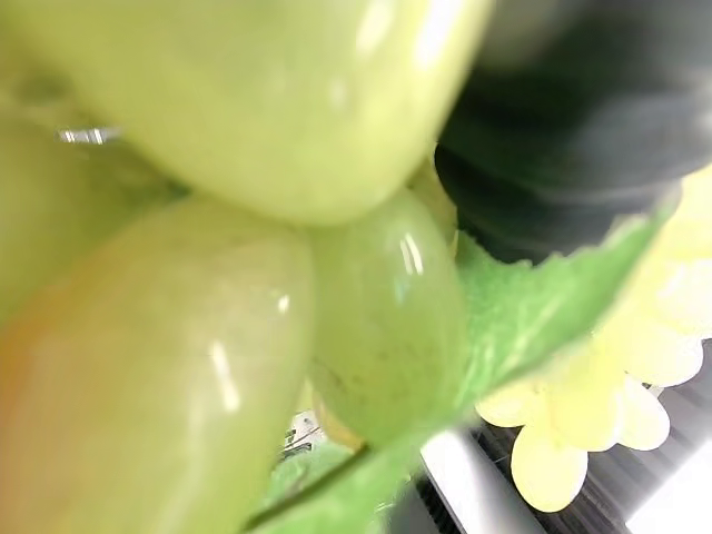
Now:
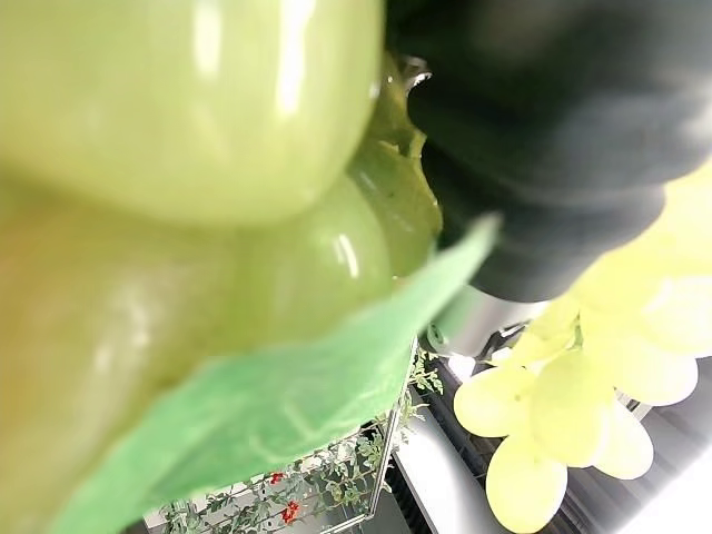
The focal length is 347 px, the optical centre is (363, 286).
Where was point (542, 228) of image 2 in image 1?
moved
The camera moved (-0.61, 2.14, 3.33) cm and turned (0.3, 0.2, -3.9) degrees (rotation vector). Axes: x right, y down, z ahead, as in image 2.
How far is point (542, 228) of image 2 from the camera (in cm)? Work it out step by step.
In image 1: it moved, so can't triangulate
Depth ≈ 6.5 cm
